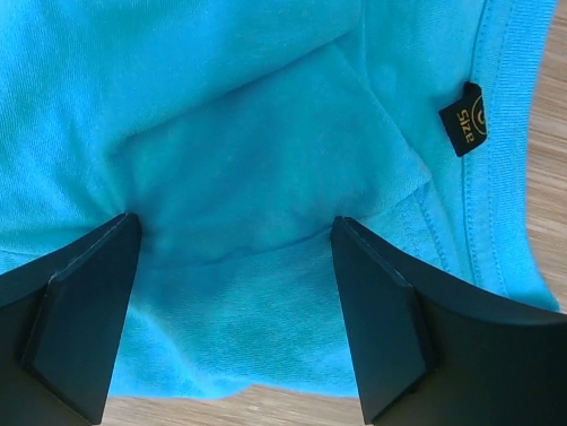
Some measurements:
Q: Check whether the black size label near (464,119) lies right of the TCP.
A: Yep
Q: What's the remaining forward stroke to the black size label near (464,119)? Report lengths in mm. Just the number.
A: 18
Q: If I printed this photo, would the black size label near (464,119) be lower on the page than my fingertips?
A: Nope
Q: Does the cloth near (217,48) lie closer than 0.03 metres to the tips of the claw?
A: Nope
